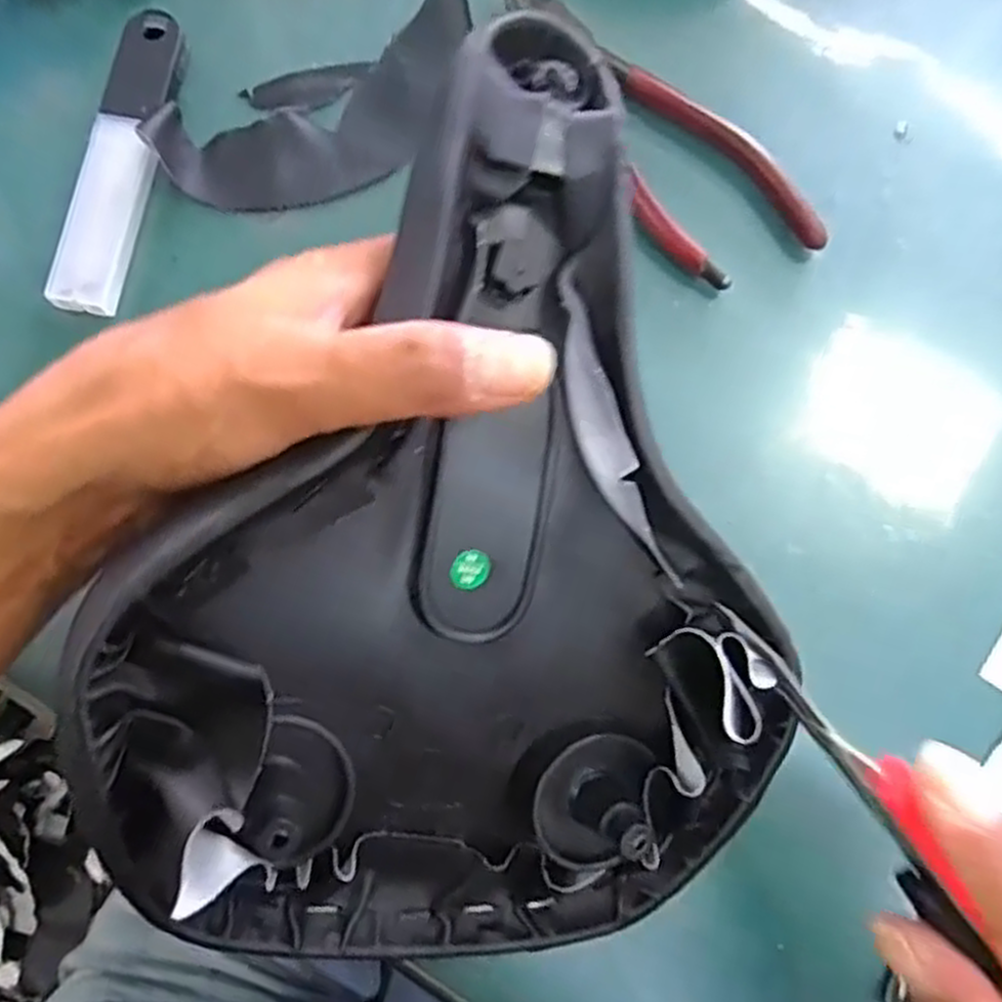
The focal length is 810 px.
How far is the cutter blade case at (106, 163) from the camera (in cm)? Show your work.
Edge pixels: (162, 11), (76, 314)
Physical span ≈ 12.6 cm
Span in pixels = √((162 − 76)² + (314 − 11)²) = 315 px
Distance = focal length × physical span ÷ span in pixels = 810 × 12.6 ÷ 315 = 32.4 cm
